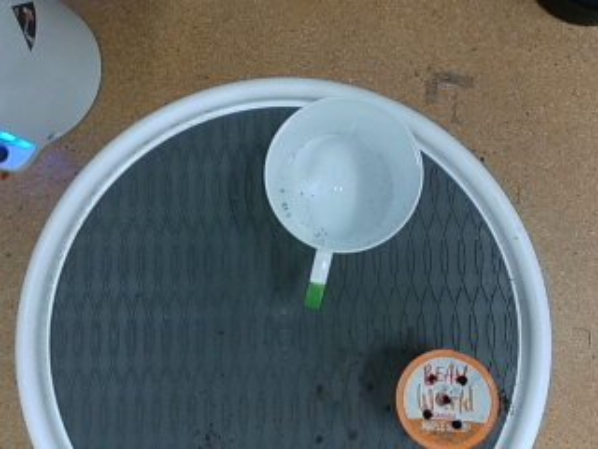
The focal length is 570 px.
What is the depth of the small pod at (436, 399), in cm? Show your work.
Real size ≈ 5.0 cm
Edge pixels: (397, 399), (498, 399)
Size in the image = 498 - 397 = 101 px
Depth = focal length * real size / size in the image = 570 * 5.0 / 101 = 28.2 cm
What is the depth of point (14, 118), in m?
0.46
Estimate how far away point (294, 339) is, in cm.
33.6
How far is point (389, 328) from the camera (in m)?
0.34
